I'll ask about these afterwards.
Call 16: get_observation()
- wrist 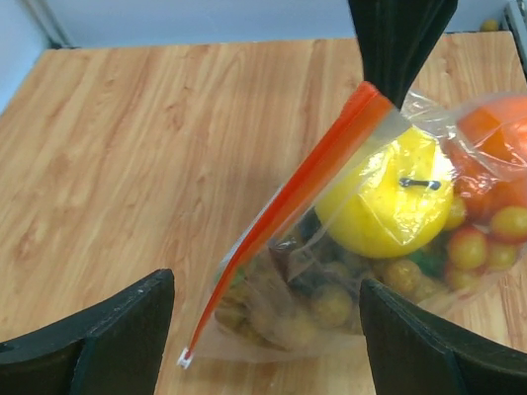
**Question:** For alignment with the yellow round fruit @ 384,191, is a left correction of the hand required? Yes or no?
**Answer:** No.

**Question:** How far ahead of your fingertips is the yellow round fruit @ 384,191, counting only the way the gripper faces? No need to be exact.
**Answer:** 73 millimeters.

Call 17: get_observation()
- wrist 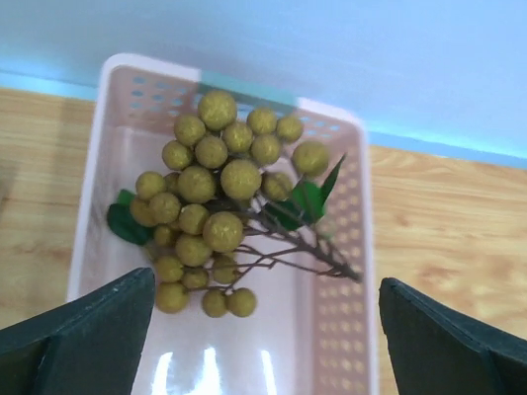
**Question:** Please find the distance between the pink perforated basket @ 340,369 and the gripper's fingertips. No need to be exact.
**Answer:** 198 millimeters.

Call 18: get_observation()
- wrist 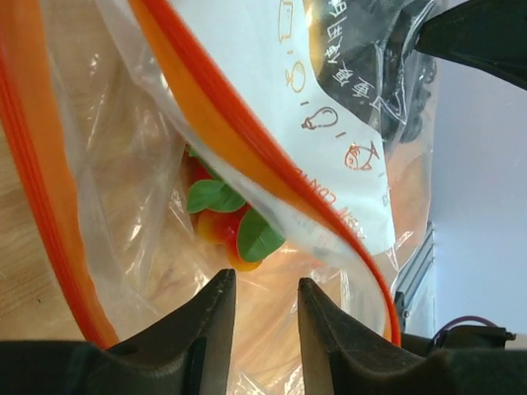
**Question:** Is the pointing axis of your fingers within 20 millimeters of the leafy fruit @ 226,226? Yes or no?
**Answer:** No.

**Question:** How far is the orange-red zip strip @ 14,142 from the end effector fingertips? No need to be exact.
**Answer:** 106 millimeters.

